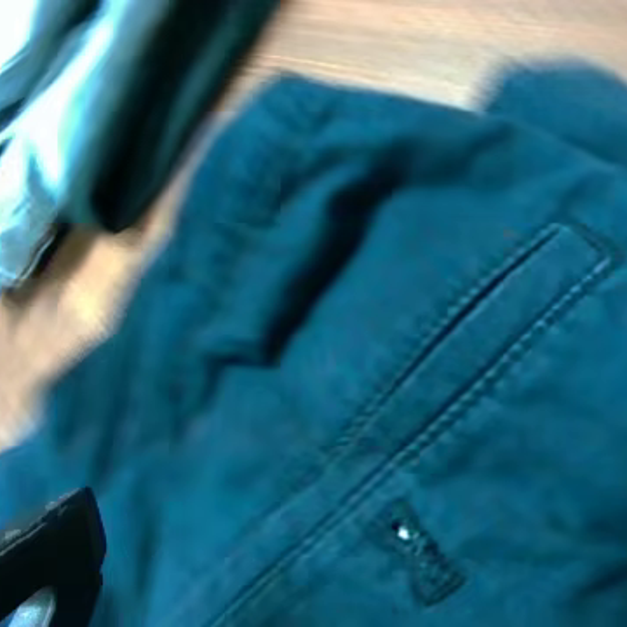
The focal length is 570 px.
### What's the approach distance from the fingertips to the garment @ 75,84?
22.9cm.

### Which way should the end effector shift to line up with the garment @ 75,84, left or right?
Left.

